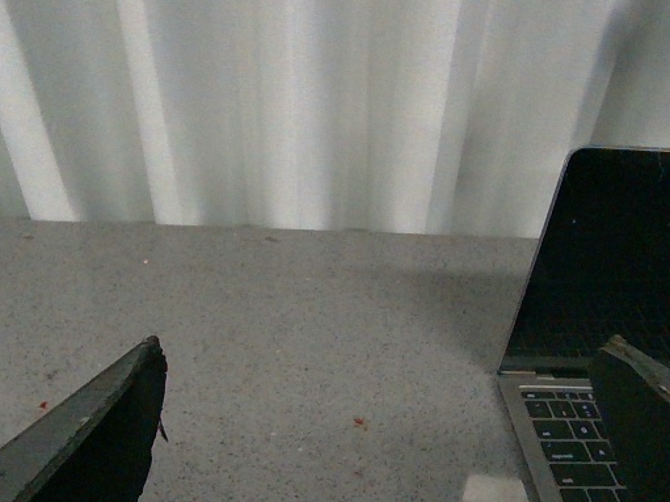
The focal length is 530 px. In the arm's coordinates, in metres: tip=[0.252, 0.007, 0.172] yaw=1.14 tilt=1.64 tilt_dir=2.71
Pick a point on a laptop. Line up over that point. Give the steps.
Laptop: pixel (627, 319)
Spot straight below the gripper: below the image
Offset right in the image ≈ 0.221 m
Offset up in the image ≈ 0.245 m
Image right, in the arm's axes = (cos(yaw), sin(yaw)) = (cos(1.14), sin(1.14)) = (0.418, 0.909)
Image up, in the arm's axes = (-sin(yaw), cos(yaw)) = (-0.909, 0.418)
Move = offset right × image right + offset up × image up = 0.221 × (0.418, 0.909) + 0.245 × (-0.909, 0.418) = (-0.130, 0.303) m
Target = tip + move = (0.252, 0.007) + (-0.130, 0.303) = (0.122, 0.310) m
Length of the move = √((-0.130)² + 0.303²) = 0.330 m
Lined up before moving (within 0.02 m)? 0.330 ≥ 0.02, so no
